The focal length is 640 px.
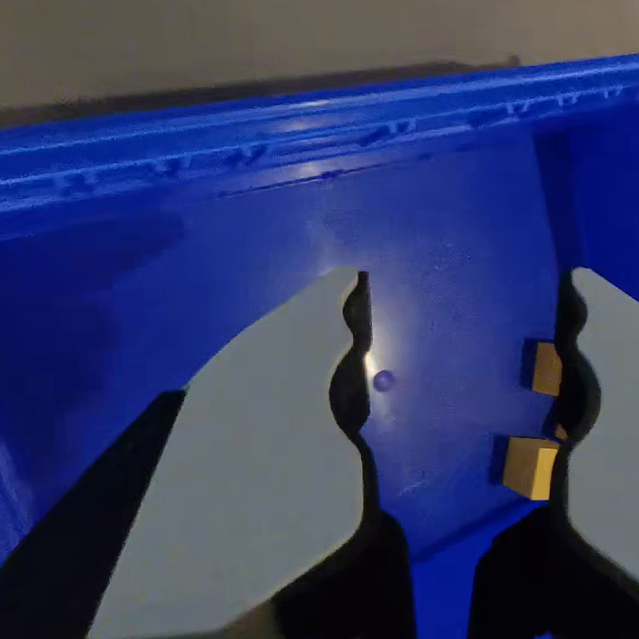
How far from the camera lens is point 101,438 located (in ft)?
0.846

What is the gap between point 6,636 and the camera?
0.071 meters

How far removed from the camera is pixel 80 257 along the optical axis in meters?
0.252

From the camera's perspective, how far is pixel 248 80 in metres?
0.265

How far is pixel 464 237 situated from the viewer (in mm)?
297

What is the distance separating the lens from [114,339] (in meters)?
0.257

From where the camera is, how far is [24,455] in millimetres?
251
